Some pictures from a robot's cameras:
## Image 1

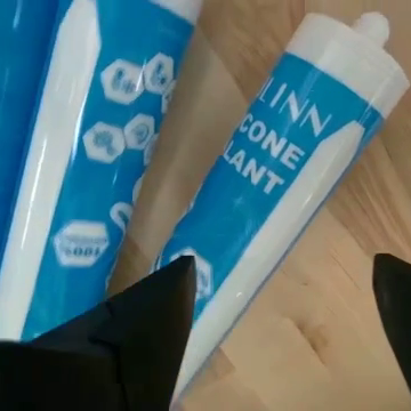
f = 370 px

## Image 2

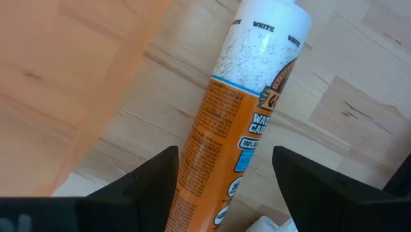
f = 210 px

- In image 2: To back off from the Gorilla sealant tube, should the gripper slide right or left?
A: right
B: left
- B
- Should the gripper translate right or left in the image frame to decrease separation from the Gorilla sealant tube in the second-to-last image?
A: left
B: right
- A
